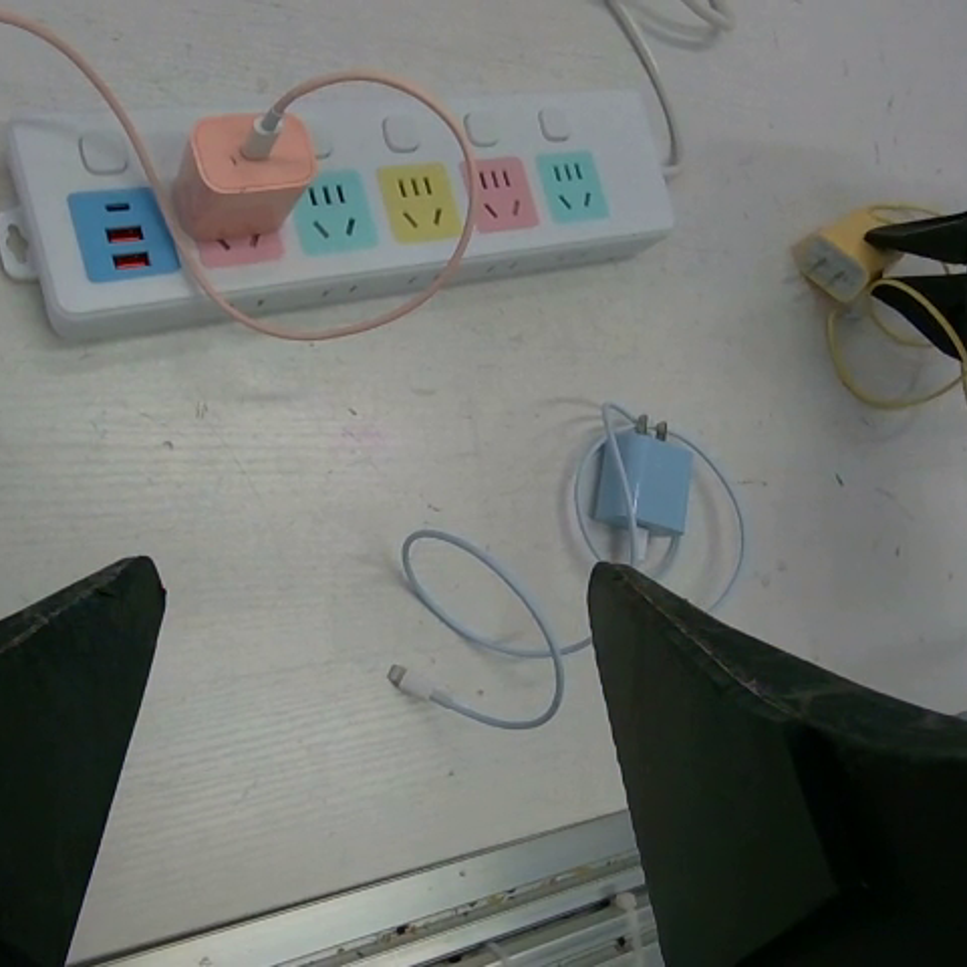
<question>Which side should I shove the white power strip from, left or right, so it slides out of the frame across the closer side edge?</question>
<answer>right</answer>
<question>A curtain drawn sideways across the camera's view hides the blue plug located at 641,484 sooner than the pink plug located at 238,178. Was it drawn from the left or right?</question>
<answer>right</answer>
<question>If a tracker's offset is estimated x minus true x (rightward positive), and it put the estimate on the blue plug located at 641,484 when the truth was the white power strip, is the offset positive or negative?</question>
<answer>positive</answer>
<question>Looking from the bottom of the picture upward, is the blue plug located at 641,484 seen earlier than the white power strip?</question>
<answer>yes</answer>
